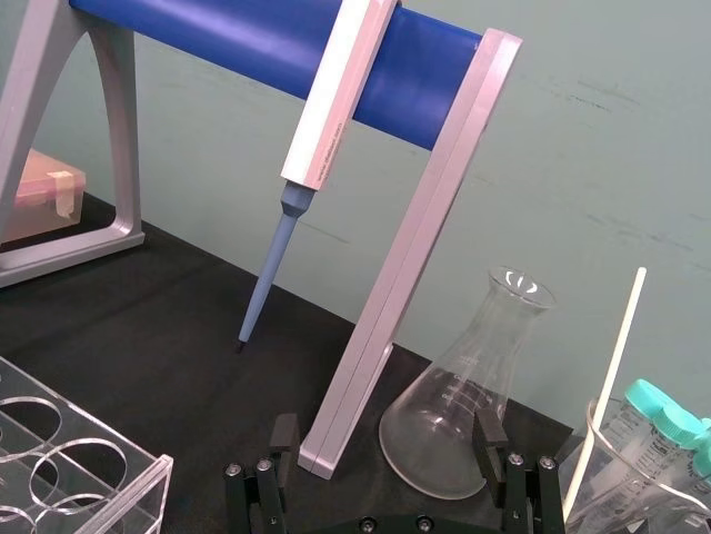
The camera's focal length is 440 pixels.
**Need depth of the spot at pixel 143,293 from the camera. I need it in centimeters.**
The spot at pixel 143,293 sits about 38.6 cm away.

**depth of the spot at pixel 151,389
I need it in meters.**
0.298 m from the camera.

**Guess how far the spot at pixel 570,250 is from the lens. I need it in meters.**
Around 0.600 m.

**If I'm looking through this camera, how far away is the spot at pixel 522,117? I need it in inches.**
Maybe 22.3 in.

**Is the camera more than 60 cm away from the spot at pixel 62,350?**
no

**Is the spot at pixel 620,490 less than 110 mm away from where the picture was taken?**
no

